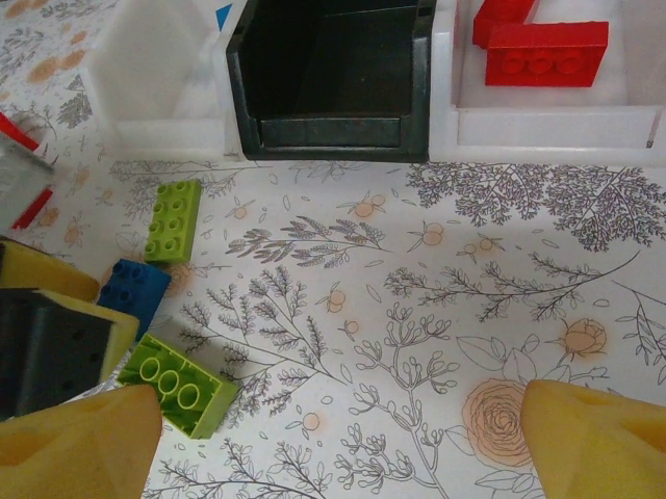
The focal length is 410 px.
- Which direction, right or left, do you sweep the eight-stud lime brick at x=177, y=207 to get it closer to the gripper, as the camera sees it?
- Right
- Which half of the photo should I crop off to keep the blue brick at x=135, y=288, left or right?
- Right
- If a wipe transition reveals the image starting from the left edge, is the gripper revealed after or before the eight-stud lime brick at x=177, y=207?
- After
